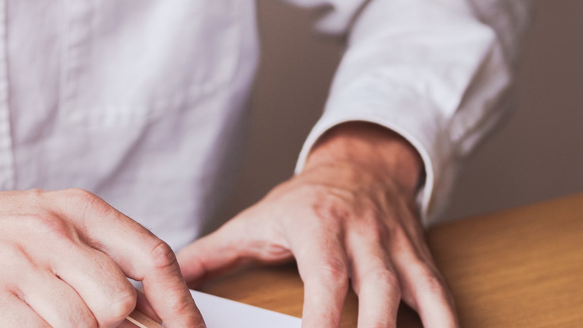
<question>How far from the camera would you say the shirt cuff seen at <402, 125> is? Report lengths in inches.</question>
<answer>about 28.5 in</answer>
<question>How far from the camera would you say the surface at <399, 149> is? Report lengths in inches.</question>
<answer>about 29.0 in</answer>
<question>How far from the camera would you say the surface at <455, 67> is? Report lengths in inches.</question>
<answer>about 30.4 in</answer>
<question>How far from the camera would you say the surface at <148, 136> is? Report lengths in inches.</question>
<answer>about 32.7 in</answer>
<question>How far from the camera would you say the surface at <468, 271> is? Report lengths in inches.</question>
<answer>about 27.2 in</answer>
